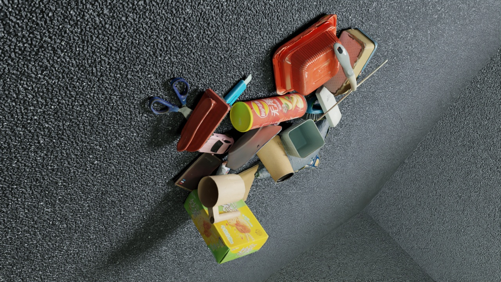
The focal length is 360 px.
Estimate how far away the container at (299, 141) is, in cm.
106.6
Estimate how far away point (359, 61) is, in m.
0.921
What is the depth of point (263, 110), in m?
0.864
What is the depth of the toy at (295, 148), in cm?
117.5
